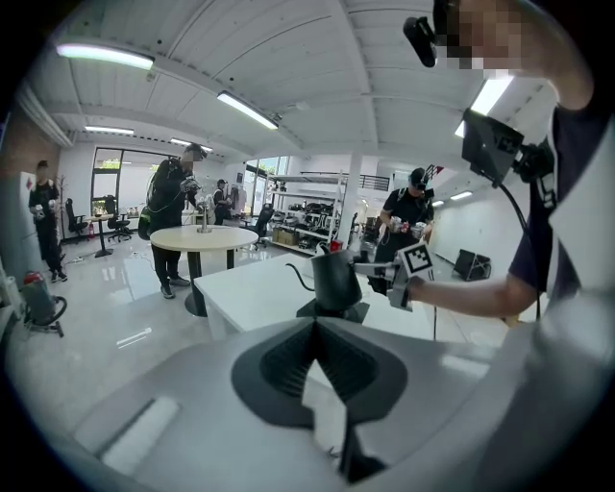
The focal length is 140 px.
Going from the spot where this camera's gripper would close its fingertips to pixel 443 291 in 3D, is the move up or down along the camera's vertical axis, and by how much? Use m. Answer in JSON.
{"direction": "down", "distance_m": 0.049}

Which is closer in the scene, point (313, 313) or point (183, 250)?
point (313, 313)

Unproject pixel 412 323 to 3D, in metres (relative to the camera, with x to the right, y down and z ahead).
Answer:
(0.349, 0.269, 0.402)

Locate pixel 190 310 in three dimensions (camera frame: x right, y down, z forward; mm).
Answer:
(-1177, 644, 1109)

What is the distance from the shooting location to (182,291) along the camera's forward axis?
1.33 m

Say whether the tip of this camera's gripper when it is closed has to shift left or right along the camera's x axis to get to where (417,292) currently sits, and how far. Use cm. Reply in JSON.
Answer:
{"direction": "right", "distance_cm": 23.6}

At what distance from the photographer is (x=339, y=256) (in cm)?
37.4

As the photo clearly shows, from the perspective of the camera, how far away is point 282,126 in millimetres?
2580

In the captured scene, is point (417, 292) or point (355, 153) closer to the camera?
point (417, 292)

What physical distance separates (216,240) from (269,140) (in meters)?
3.64

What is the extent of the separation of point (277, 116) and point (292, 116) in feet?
2.04

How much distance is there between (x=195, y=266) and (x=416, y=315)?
147.1 cm

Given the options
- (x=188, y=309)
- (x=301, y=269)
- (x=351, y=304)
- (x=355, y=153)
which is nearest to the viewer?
(x=351, y=304)

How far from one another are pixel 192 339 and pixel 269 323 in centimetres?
112.8

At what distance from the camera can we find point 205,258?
7.856ft

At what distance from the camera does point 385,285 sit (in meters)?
0.34

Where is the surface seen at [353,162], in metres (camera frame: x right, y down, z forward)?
(0.948, -1.858, 2.942)

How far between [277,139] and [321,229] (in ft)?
8.72

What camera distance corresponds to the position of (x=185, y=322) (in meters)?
0.98

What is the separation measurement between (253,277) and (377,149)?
3.42 meters

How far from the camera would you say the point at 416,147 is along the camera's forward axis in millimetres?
2286

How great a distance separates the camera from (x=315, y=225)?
10.197 ft

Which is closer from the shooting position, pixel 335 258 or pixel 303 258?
pixel 335 258

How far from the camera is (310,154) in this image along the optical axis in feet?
11.45

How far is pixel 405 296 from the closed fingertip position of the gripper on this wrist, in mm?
282

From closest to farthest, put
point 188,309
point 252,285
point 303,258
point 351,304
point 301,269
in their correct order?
point 351,304
point 252,285
point 301,269
point 303,258
point 188,309

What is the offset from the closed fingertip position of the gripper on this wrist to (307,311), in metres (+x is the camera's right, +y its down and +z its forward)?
(-0.019, 0.133, 0.273)
